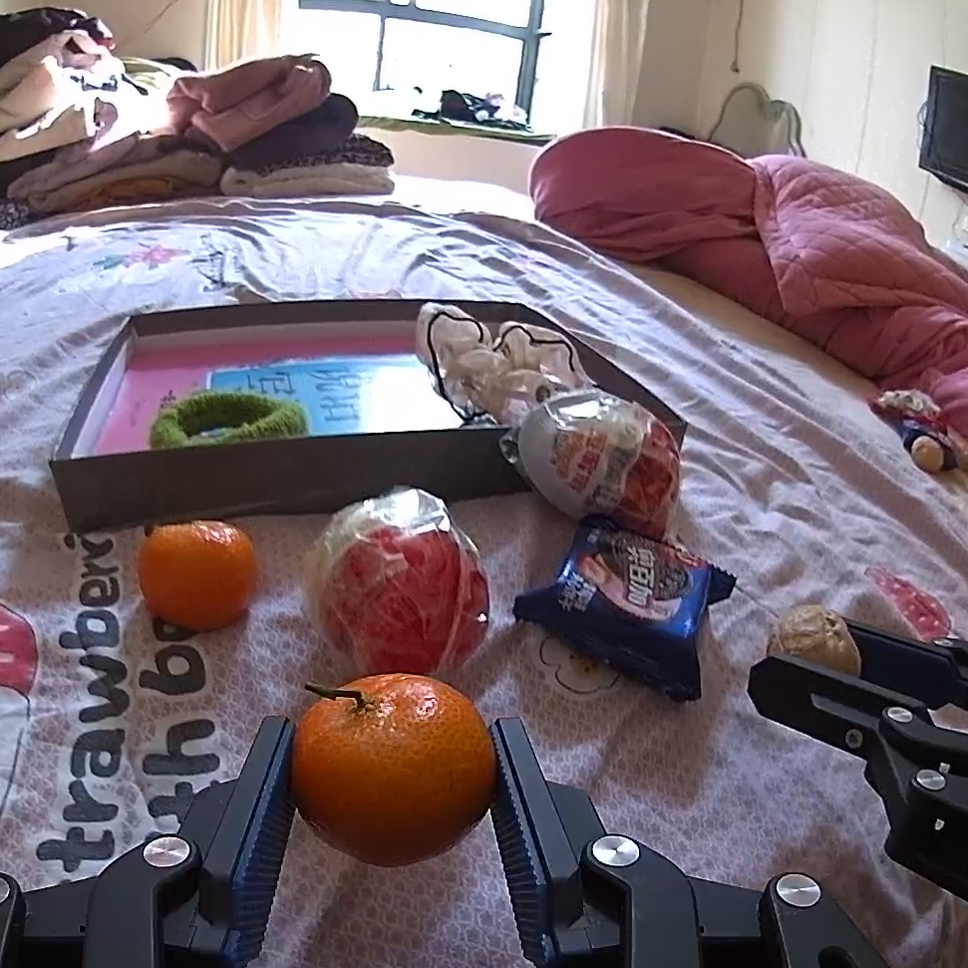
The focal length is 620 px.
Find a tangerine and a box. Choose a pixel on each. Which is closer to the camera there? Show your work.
Tangerine: pixel (394, 762), depth: about 9.8 cm
Box: pixel (410, 438), depth: about 25.1 cm
Compare the depths: 9.8 < 25.1
Answer: tangerine
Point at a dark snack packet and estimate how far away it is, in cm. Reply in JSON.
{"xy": [626, 599], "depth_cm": 19.5}
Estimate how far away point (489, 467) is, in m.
0.27
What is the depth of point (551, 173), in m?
0.86
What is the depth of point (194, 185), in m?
1.09
